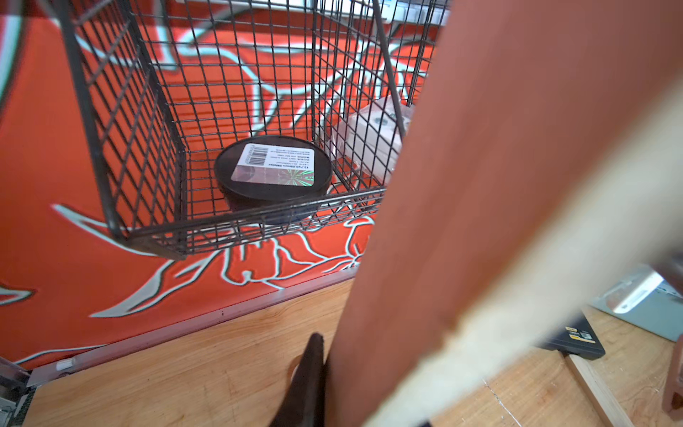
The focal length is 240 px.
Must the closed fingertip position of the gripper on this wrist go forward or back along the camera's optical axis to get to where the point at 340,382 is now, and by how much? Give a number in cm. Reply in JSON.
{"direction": "back", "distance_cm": 2.9}

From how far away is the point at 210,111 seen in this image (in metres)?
0.225

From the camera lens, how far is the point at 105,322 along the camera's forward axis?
31.7 cm

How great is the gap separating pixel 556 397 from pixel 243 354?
1.483 ft

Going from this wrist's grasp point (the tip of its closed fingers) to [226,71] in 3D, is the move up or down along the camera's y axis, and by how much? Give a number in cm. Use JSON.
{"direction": "up", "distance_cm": 16.3}

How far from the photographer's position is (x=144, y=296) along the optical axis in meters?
0.320

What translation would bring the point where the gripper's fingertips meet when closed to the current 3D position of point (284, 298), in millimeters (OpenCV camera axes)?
(-106, 98, 320)

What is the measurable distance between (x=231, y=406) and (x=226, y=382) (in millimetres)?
27

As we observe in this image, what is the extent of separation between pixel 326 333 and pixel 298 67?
34.2 centimetres

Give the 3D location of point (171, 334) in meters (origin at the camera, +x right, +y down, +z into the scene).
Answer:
(-0.255, 0.175, 0.350)

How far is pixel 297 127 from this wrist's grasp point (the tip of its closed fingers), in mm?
228

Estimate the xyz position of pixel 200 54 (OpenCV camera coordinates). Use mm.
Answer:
(-121, -118, 198)

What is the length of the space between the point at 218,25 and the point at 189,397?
0.385 meters

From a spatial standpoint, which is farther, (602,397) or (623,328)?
(623,328)

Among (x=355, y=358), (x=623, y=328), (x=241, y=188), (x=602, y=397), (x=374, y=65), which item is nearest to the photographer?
(x=355, y=358)

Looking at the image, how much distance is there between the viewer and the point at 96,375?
30.2 centimetres

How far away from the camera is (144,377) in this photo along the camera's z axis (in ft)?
1.005

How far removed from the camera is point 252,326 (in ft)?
1.197

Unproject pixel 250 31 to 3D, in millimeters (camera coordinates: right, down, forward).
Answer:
(-81, -140, 204)

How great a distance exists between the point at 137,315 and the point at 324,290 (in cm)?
26.9

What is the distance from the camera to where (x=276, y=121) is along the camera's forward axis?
0.258 meters

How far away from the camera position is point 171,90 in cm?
20.3

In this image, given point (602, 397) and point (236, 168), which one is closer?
point (236, 168)

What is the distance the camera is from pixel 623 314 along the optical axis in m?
0.443

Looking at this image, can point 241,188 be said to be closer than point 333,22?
Yes

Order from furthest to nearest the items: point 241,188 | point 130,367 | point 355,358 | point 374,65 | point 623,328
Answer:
point 623,328 → point 130,367 → point 374,65 → point 241,188 → point 355,358

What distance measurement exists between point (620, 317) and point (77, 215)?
82.6 cm
